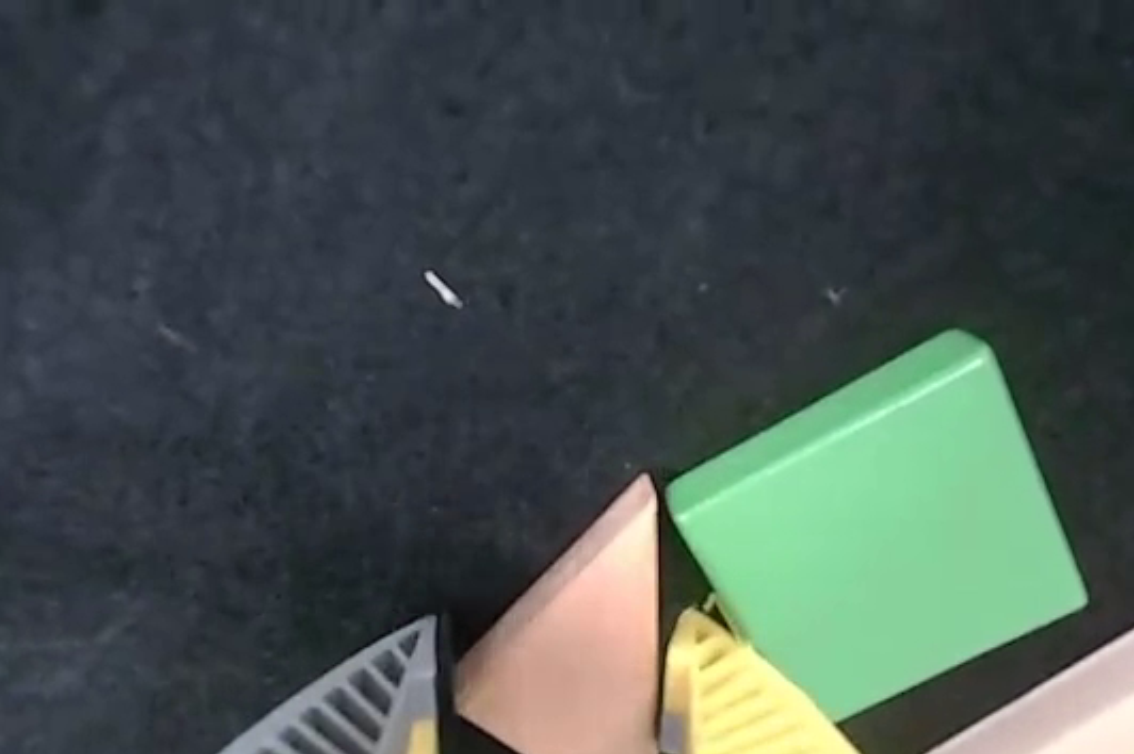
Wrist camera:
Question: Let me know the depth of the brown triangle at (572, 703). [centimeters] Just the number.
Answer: 11.6

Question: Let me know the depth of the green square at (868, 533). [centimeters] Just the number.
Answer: 10.6

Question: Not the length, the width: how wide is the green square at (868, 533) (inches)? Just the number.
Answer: 1.4

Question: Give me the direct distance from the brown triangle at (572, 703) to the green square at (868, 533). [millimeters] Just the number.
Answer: 39

